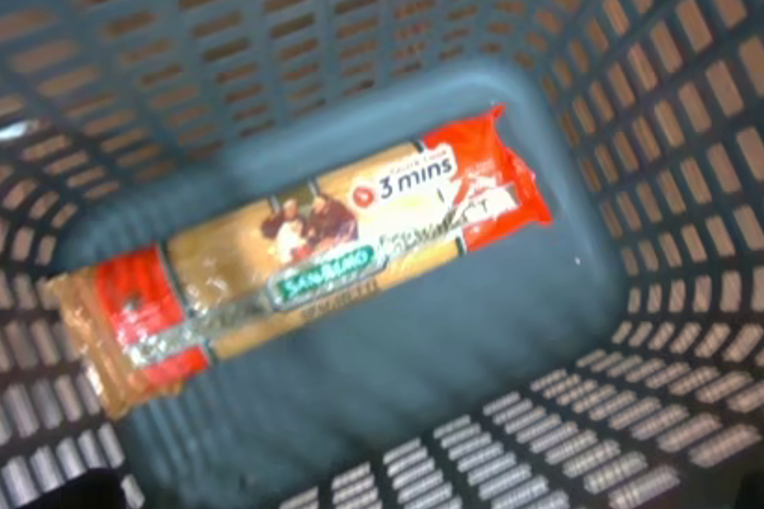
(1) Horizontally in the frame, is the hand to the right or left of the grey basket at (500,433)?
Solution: left
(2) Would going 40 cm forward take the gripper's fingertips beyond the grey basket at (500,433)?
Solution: yes
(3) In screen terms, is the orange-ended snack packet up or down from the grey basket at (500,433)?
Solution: up
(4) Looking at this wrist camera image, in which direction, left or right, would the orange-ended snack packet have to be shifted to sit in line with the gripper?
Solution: right
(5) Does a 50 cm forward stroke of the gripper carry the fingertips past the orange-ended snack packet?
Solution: yes
